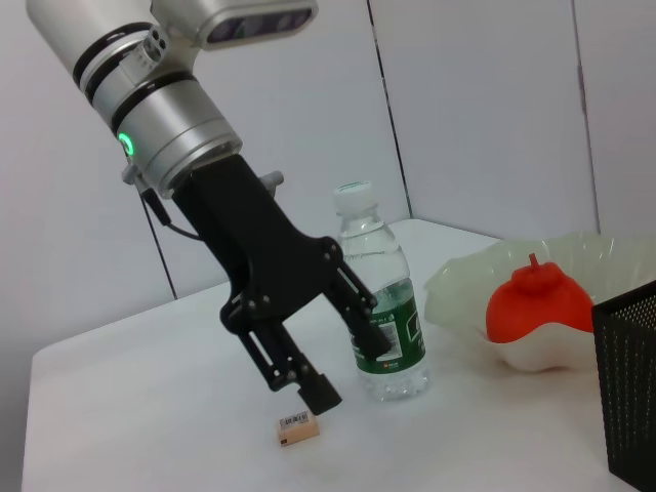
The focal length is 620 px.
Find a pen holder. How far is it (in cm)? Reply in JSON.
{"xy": [629, 335], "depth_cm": 32.6}
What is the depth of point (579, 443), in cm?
41.3
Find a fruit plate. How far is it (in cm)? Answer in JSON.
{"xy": [609, 267], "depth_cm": 58.9}
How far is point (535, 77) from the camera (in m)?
0.676
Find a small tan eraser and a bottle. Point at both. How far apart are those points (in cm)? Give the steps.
Small tan eraser: at (297, 427), depth ≈ 48.5 cm
Bottle: at (397, 374), depth ≈ 50.0 cm
Gap across the image ≈ 8.8 cm
Depth gap = 50.0 - 48.5 = 1.5 cm
Straight-line distance = √(gap across the image² + depth gap²) = √(8.8² + 1.5²) = 8.9 cm
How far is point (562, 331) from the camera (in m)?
0.445
